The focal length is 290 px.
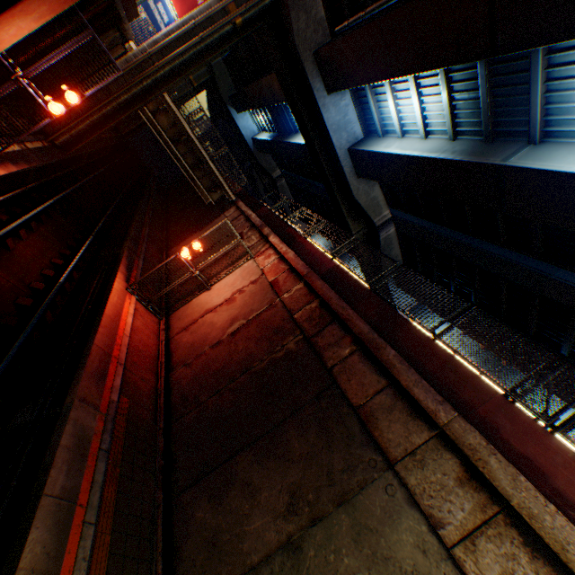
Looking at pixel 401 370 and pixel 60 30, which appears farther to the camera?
pixel 60 30

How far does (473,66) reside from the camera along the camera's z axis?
10539 millimetres

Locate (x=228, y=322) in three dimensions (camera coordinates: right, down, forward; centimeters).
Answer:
(-213, 125, 1040)

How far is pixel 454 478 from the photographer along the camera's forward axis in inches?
175

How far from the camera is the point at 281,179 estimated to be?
44.2 metres

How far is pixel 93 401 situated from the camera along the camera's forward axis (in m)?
6.68

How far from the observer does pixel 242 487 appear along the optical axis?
5.96m

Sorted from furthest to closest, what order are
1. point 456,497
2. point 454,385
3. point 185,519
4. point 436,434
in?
point 185,519 > point 454,385 > point 436,434 > point 456,497

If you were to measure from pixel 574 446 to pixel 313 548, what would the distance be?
170 inches

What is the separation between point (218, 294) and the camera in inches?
481

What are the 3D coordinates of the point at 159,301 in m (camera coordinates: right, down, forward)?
(-6.13, 0.67, 13.76)

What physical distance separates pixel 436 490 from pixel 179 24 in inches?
776

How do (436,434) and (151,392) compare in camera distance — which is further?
(151,392)

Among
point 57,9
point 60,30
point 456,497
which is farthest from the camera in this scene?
point 60,30

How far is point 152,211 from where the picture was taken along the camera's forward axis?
24094 millimetres

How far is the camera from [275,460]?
604 cm

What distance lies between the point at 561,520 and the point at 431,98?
48.7 feet

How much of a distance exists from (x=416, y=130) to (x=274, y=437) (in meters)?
15.7

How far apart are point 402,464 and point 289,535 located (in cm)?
231

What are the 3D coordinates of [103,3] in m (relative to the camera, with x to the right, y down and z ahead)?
(-5.23, -8.09, 8.18)

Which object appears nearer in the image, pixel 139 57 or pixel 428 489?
pixel 428 489

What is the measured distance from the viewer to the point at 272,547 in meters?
4.98

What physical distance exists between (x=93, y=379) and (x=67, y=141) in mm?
13509
